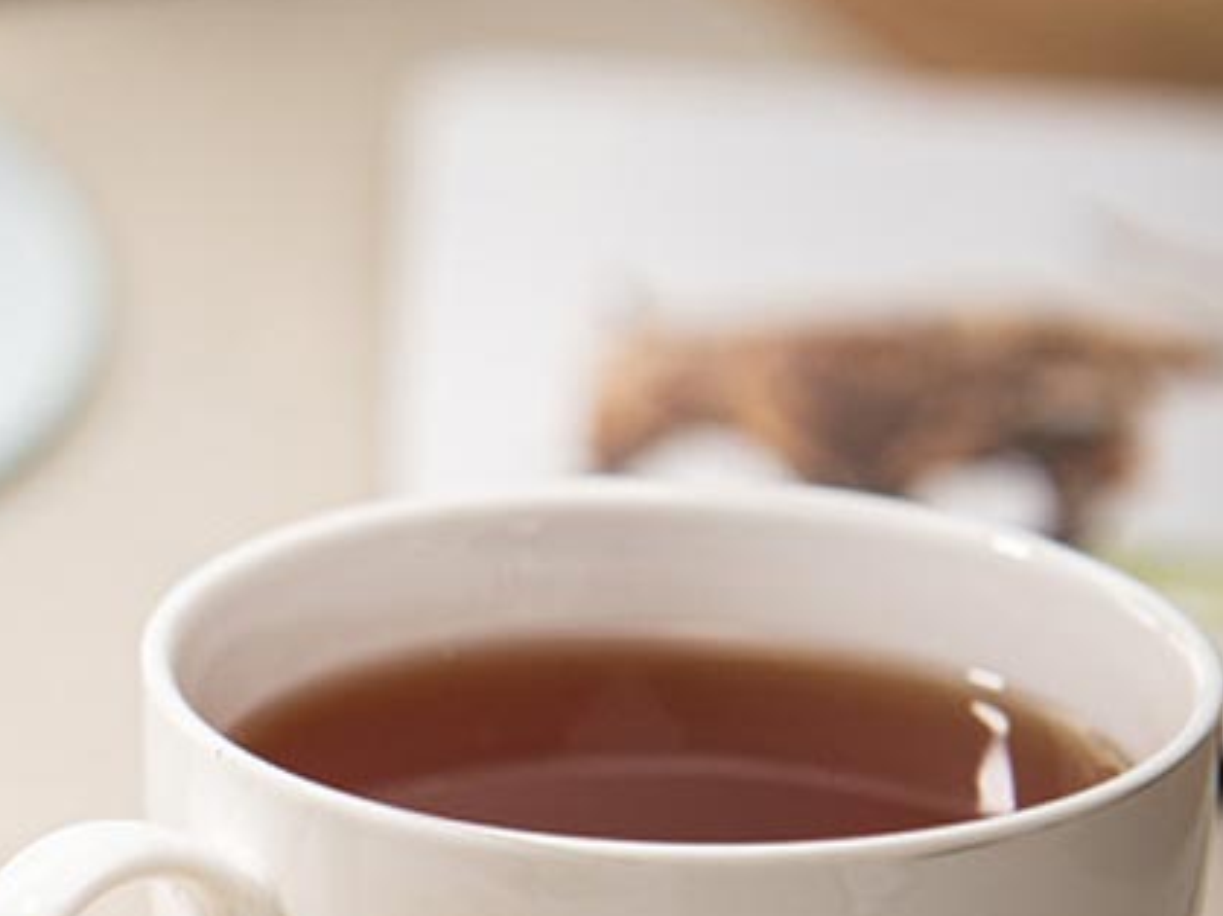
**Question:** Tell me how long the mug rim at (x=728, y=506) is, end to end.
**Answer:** 0.11 meters

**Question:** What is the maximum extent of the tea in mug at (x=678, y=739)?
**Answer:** 0.09 meters

